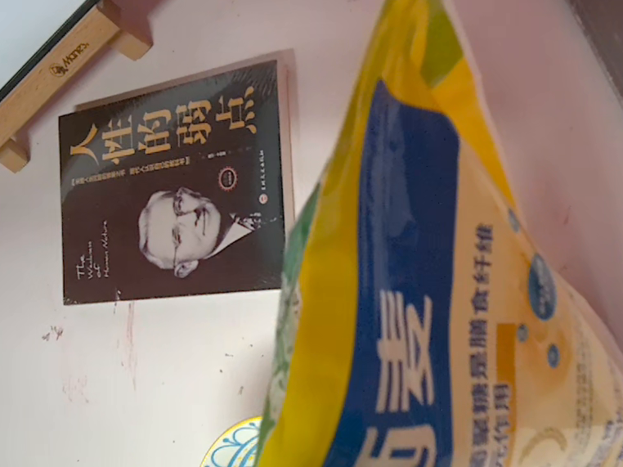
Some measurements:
Any idea how wide the dark portrait book @ (174, 163) is?
[A] 9.8 cm
[B] 4.4 cm
[C] 14.6 cm
[D] 6.6 cm
C
Quick check: how far is the dark portrait book @ (174, 163) from the oat bag @ (457, 412)?
[A] 34.9 cm
[B] 4.0 cm
[C] 16.9 cm
[D] 8.2 cm
A
How far is the dark portrait book @ (174, 163) from where the picture was taken?
[A] 75.1 cm
[B] 40.6 cm
B
